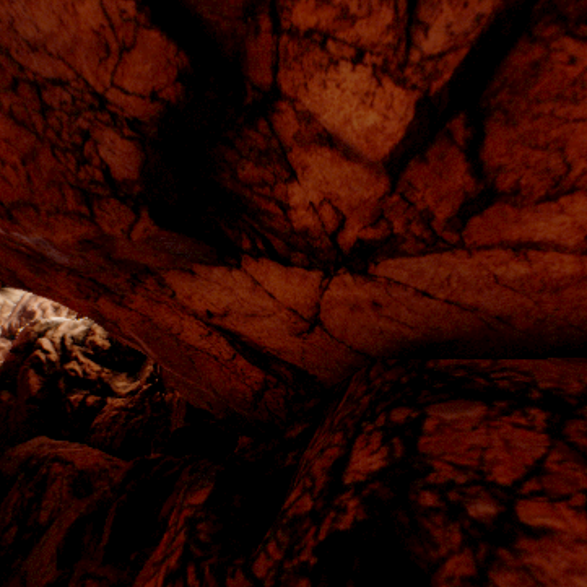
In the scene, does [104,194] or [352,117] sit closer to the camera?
[352,117]

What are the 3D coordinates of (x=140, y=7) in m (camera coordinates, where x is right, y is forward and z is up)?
(-1.58, 5.63, 2.91)

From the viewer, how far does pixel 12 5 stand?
6270mm

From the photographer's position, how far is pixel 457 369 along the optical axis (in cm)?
587

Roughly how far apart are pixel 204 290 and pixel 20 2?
4736mm

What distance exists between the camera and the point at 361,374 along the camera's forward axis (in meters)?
7.18

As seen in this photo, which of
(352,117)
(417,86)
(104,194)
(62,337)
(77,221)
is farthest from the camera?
(62,337)

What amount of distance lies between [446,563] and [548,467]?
119 cm

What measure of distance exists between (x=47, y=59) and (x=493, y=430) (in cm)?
660

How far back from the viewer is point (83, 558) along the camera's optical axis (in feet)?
65.4

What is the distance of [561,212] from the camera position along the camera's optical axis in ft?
18.6

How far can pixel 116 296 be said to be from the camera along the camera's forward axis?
10799 mm

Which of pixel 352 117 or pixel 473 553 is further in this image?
pixel 352 117

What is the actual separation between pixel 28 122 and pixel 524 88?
639cm

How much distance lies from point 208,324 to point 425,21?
6672 millimetres

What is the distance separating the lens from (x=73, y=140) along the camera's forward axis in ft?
23.8

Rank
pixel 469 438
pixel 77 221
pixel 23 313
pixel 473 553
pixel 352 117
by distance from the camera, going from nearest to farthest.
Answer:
pixel 473 553 → pixel 469 438 → pixel 352 117 → pixel 77 221 → pixel 23 313

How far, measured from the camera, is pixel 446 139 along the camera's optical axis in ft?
18.6

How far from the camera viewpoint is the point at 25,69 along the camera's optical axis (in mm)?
6899

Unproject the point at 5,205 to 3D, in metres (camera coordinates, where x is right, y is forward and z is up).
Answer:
(-4.73, 8.71, 1.40)

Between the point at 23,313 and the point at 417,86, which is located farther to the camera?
the point at 23,313

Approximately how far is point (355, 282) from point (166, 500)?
1608 centimetres

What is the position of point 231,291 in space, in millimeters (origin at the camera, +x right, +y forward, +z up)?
(-1073, 9056, -15)
